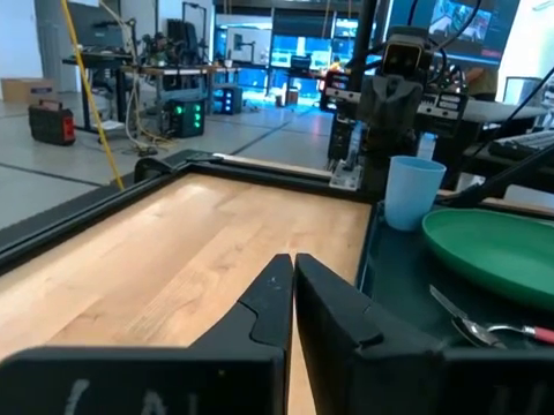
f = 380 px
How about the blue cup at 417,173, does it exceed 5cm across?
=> yep
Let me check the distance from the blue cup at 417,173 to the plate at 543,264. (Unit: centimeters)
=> 20.0cm
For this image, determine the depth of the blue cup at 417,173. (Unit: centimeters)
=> 54.3cm
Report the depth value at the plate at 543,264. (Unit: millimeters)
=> 492mm
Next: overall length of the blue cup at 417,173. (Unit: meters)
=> 0.117m
